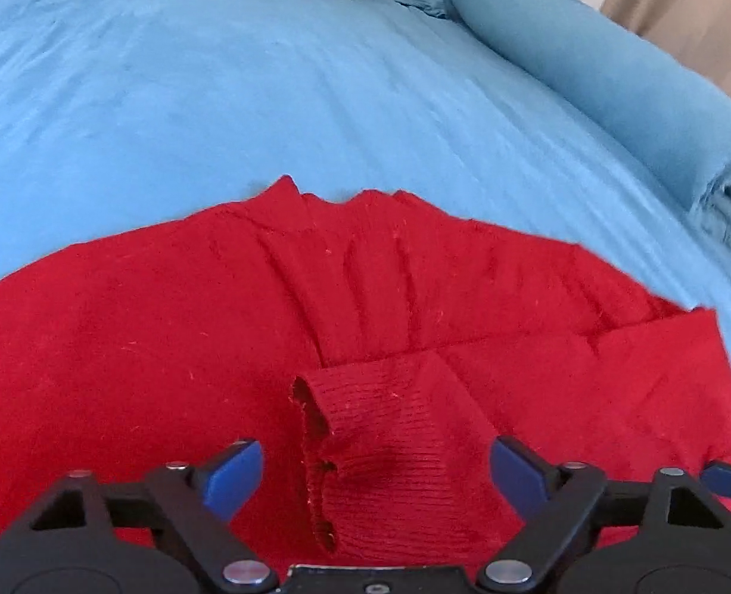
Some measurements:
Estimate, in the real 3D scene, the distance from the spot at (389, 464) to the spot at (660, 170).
58.1 centimeters

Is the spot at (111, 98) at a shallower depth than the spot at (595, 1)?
Yes

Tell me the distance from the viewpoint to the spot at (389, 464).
16.3 centimeters

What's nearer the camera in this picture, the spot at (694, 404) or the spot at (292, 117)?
The spot at (694, 404)

